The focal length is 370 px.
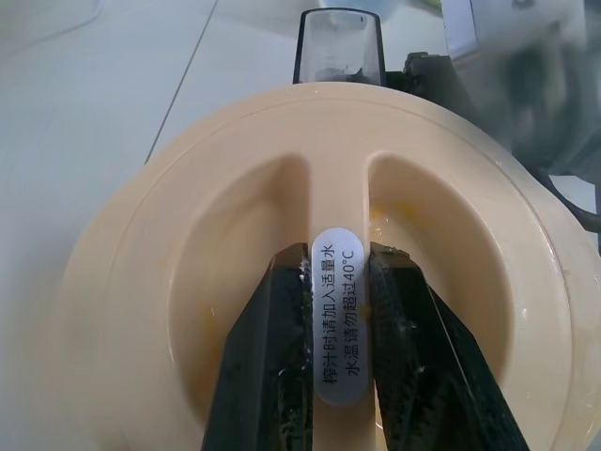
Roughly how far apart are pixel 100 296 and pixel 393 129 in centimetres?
9.3

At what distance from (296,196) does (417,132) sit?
0.136 ft

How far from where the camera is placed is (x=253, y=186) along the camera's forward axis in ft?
0.36

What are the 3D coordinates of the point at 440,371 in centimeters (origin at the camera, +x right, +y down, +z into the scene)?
(2.3, 2.4, 5.9)

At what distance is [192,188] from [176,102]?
0.832 ft

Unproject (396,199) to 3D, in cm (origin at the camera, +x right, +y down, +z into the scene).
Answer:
(3.0, -0.8, 11.6)

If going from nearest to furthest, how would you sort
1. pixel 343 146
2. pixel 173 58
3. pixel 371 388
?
pixel 371 388 < pixel 343 146 < pixel 173 58

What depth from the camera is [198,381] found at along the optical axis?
0.283 ft

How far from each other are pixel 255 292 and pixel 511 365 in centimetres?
6.4

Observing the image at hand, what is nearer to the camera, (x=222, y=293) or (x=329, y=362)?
(x=329, y=362)

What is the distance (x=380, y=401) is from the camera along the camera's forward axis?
0.248 ft

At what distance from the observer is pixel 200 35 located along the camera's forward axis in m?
0.35

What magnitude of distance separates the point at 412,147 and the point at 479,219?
28 millimetres

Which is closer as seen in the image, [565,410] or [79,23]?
[565,410]

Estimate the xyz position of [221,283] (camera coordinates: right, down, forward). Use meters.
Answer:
(-0.023, 0.017, 0.109)

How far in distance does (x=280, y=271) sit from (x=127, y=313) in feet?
0.14

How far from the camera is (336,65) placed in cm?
15.6

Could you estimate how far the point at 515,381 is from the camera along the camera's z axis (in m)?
0.09

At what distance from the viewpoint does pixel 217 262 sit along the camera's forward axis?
0.11 meters

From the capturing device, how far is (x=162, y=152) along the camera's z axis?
11.4cm

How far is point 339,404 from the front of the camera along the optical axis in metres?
0.08

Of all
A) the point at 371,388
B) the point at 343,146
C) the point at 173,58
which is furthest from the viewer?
the point at 173,58

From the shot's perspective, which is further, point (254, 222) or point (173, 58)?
point (173, 58)
